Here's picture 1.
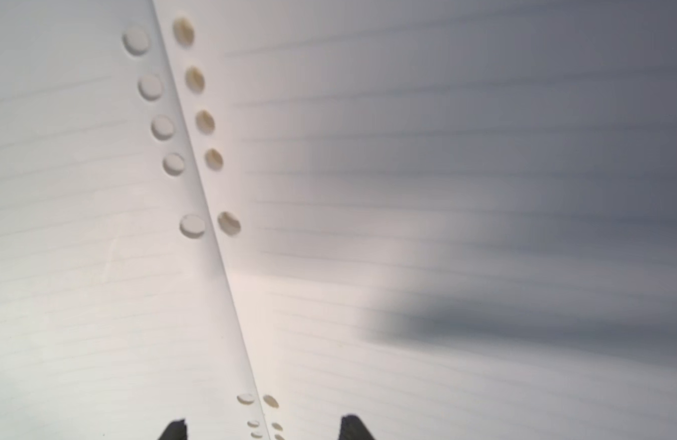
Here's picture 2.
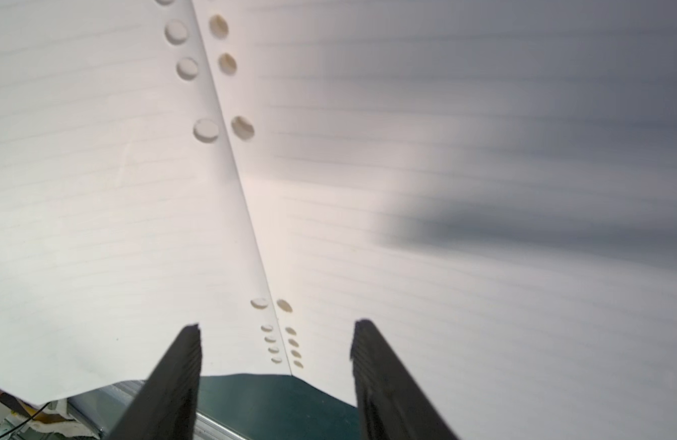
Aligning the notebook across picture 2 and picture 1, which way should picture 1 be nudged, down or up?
Up.
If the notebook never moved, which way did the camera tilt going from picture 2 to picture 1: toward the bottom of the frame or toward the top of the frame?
Toward the top of the frame.
